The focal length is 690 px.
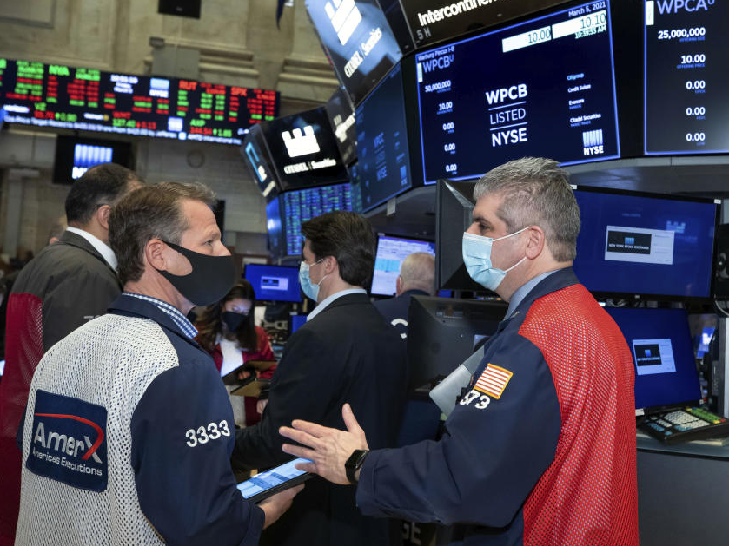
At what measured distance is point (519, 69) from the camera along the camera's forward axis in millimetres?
3535

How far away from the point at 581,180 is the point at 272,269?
4.65 metres

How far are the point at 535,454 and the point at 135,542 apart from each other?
80cm

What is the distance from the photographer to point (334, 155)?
7576mm

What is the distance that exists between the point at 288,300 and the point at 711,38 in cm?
544

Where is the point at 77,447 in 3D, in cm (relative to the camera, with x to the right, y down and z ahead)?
(-57, 35, 136)

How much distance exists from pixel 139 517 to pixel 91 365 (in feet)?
1.03

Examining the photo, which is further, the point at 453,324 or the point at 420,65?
the point at 420,65

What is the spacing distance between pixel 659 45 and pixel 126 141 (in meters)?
9.89

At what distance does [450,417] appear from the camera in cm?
146

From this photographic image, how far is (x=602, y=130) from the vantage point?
3.26 metres

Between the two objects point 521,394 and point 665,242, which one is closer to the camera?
point 521,394

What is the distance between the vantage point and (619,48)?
3.21m

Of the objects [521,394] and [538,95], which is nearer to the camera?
[521,394]

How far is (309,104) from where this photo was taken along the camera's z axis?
12.3 metres

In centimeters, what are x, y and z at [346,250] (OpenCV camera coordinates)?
(-7, -8, 247)

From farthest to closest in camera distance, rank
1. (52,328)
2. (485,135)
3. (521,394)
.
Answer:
1. (485,135)
2. (52,328)
3. (521,394)

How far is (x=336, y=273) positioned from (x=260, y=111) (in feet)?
30.3

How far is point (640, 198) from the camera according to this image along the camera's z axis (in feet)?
9.17

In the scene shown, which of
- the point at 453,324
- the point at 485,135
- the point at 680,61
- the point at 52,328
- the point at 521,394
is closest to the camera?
the point at 521,394

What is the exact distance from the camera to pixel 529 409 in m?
1.38

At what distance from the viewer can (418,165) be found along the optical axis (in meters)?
4.22

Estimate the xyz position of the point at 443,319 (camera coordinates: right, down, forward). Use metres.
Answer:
(0.30, 0.18, 2.66)
